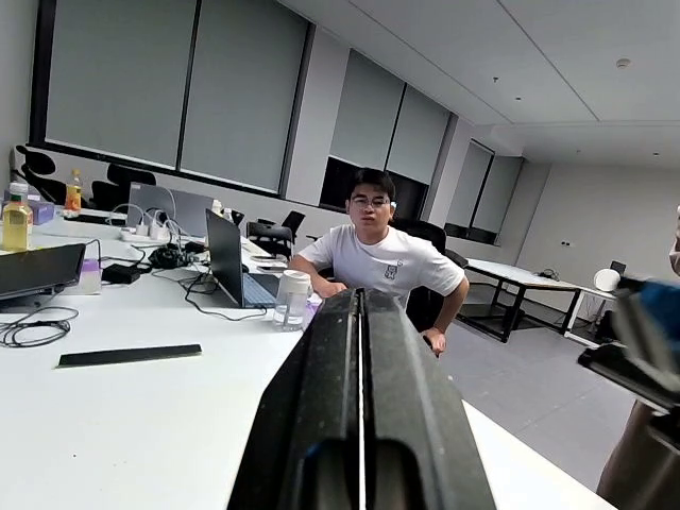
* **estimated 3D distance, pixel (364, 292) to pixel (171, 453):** 17.9in
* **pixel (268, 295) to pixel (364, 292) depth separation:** 36.3in
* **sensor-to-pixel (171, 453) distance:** 16.2in
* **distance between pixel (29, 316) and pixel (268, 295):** 21.1in
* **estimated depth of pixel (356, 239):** 51.8in
